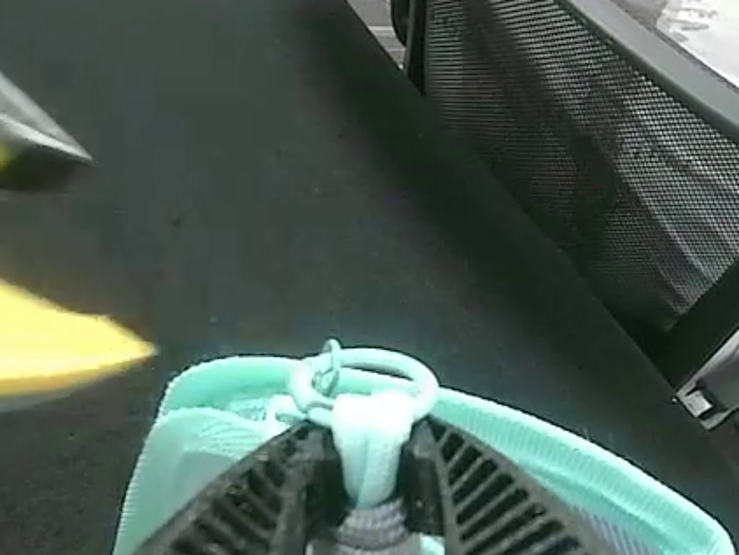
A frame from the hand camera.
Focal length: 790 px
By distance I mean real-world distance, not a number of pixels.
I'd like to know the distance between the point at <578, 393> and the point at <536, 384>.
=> 30 mm
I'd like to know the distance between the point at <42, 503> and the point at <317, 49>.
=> 417 mm
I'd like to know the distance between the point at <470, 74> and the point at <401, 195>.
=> 219 mm
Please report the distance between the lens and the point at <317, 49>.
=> 637 mm
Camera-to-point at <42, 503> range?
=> 334 mm
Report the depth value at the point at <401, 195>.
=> 554 mm
